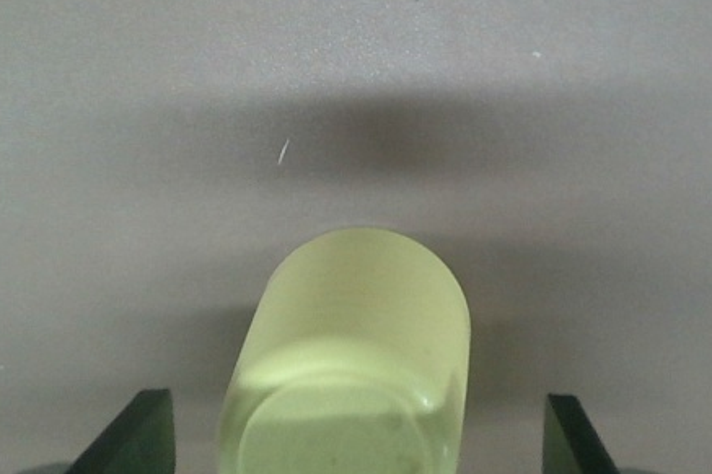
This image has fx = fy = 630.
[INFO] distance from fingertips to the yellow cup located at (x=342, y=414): 2.4 cm
